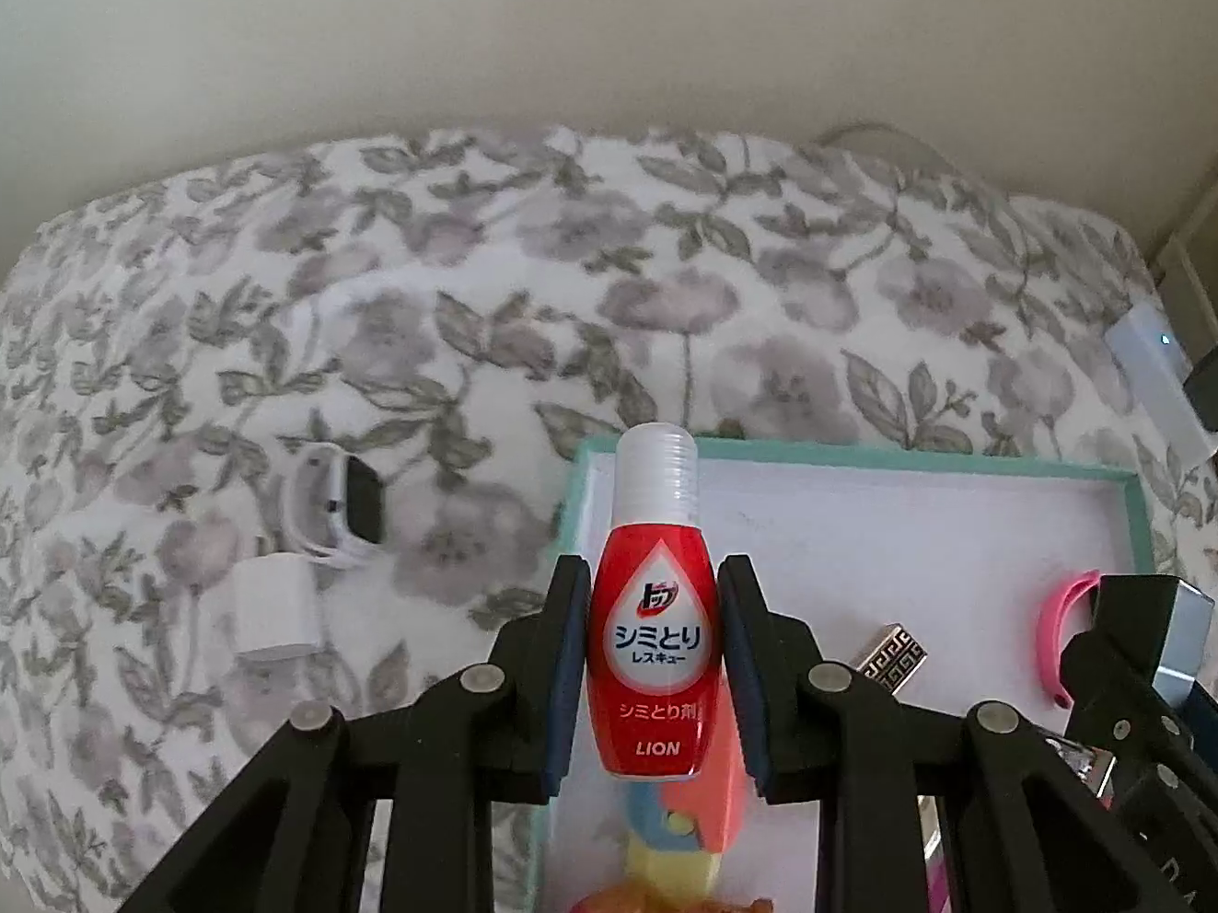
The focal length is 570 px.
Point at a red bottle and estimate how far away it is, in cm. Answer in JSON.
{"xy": [652, 607], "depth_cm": 10.5}
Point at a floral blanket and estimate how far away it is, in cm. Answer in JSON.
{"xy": [443, 304], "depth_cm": 28.6}
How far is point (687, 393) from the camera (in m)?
0.27
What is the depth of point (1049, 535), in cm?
23.5
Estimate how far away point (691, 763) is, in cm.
9.8
